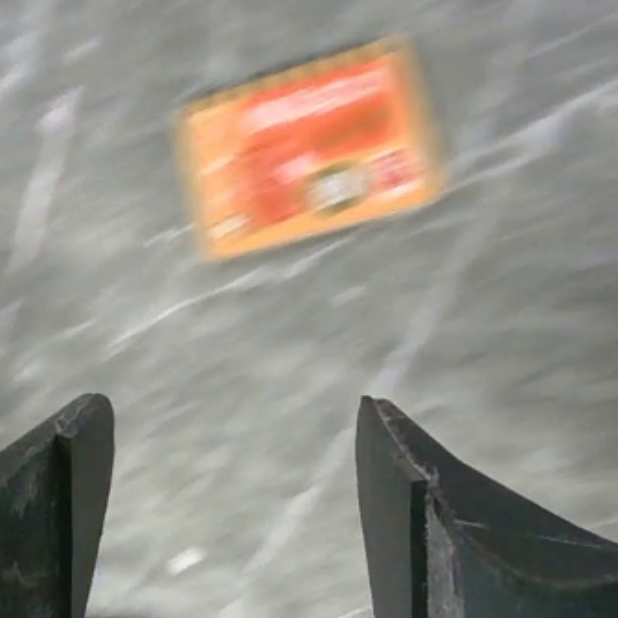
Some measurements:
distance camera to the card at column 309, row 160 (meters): 0.359
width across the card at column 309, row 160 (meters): 0.115
